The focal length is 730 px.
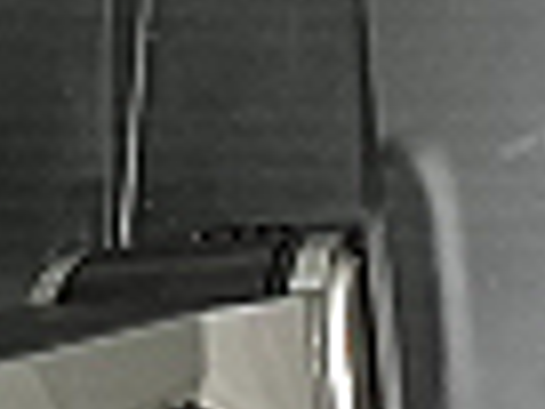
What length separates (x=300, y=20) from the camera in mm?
448

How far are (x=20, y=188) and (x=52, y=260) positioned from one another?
7.9 centimetres

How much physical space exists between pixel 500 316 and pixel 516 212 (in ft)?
0.18

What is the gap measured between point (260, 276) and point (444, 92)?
0.15 metres

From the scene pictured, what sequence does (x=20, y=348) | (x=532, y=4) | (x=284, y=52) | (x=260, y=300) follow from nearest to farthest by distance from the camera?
1. (x=20, y=348)
2. (x=260, y=300)
3. (x=532, y=4)
4. (x=284, y=52)

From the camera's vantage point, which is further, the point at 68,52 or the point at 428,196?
the point at 68,52

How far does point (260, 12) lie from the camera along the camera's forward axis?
1.522 feet

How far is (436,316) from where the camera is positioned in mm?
389

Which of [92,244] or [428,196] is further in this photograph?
[92,244]

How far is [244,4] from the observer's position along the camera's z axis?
0.47m

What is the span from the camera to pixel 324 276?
0.34 meters

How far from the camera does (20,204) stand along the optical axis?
513 mm

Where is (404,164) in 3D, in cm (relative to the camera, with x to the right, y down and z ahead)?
(7.4, -2.3, 40.5)

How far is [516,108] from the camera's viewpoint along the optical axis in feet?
1.28

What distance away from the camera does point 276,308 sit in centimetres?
30.5

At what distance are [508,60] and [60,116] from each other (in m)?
0.30

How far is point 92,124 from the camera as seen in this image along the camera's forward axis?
494mm

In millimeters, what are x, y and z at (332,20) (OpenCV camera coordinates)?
(37, -114, 438)

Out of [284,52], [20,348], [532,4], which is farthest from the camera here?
[284,52]

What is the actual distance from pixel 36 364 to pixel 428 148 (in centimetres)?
26.9

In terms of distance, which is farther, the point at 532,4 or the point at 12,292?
the point at 12,292

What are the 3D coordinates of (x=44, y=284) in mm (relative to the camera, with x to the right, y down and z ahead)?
(-122, 43, 393)

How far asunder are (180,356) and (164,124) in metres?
0.26
